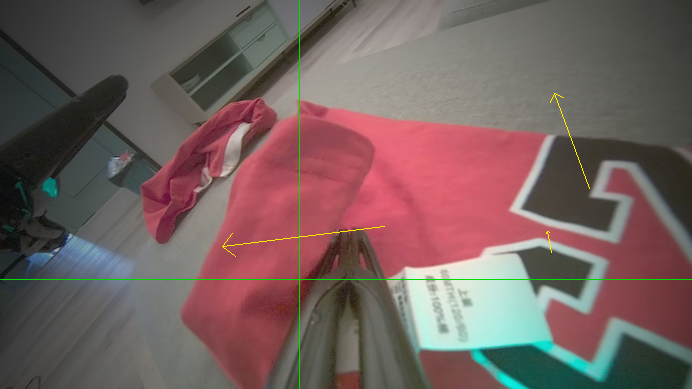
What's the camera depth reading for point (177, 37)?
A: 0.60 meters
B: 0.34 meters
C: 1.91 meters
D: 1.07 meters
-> C: 1.91 meters
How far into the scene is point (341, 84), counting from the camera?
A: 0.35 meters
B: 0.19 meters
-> A: 0.35 meters
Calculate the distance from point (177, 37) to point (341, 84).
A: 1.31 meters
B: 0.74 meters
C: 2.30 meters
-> C: 2.30 meters
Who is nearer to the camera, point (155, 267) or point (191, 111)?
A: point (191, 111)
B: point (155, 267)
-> B: point (155, 267)
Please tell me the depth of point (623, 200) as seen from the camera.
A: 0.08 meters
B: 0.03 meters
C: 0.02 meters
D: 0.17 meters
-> A: 0.08 meters
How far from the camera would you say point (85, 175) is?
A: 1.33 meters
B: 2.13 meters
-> B: 2.13 meters
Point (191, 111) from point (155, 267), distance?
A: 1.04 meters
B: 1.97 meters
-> B: 1.97 meters
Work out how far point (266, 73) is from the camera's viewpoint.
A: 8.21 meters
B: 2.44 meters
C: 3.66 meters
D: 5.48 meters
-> B: 2.44 meters
